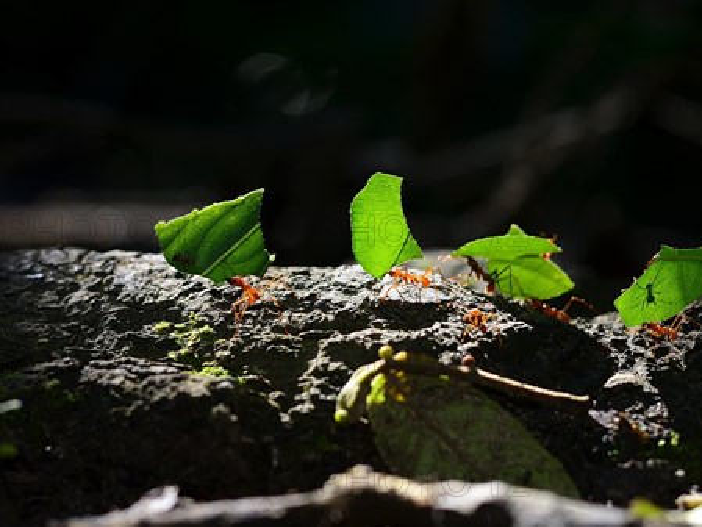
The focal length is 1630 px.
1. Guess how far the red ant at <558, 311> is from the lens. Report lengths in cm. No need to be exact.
30 cm
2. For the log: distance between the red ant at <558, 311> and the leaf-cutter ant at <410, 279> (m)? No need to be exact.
0.03 m
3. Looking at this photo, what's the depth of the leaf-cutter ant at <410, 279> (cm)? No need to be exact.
29 cm
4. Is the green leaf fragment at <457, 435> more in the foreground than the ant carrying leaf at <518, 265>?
Yes
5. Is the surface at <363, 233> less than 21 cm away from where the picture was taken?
No
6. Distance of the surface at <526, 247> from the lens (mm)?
288 mm
